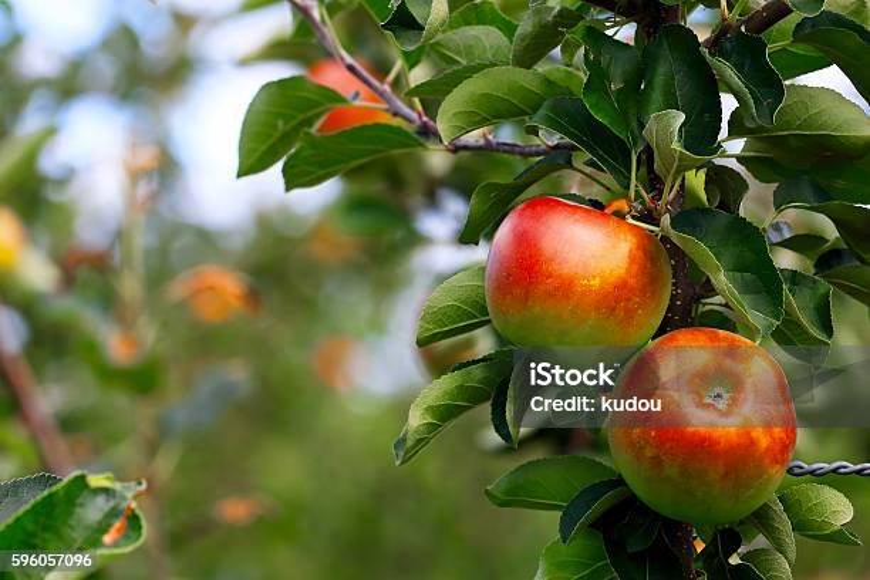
Prompt: Any idea how wide the apple located at <704, 427> is?
a. 0.043 m
b. 0.128 m
c. 0.221 m
d. 0.074 m
Response: d

Prompt: quick check: the green leaf located at <343, 152> or the apple located at <704, 427> closer to cam?
a. the green leaf
b. the apple
Response: b

Prompt: Measure the apple located at <704, 427> to the green leaf located at <343, 152>, straight line.
a. 0.231 m
b. 0.505 m
Response: a

